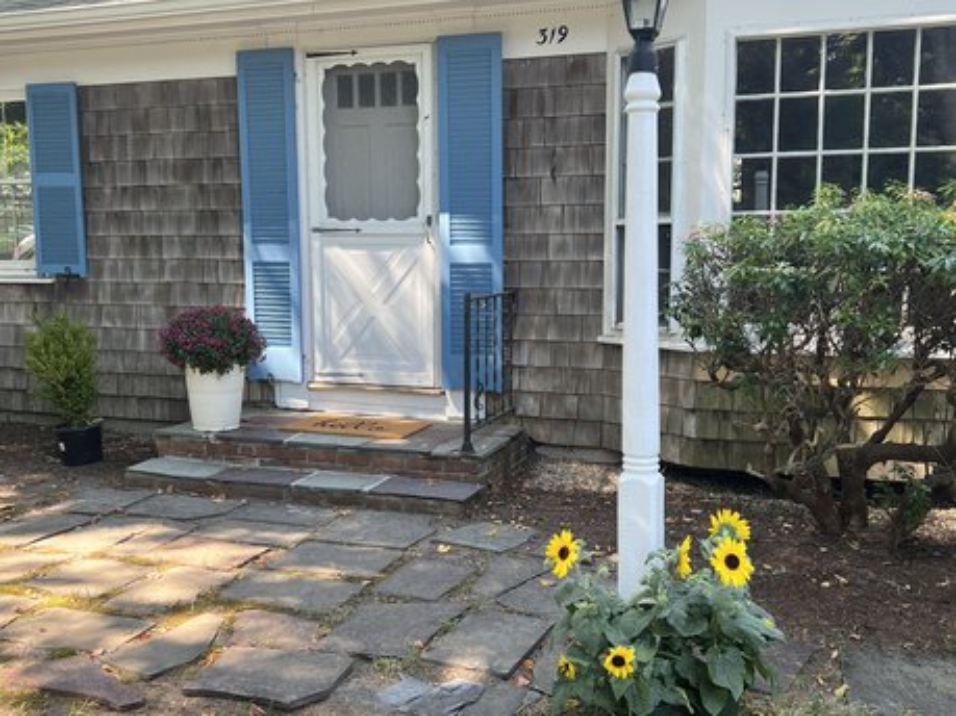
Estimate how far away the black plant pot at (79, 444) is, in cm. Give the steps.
Edge pixels: (57, 444), (102, 444)
Real span ≈ 27.4 cm
Span in pixels = 102 - 57 = 45 px
Focal length ≈ 960 px
Distance from the camera = focal length · real span / span in pixels = 960 · 27.4 / 45 = 584.5 cm
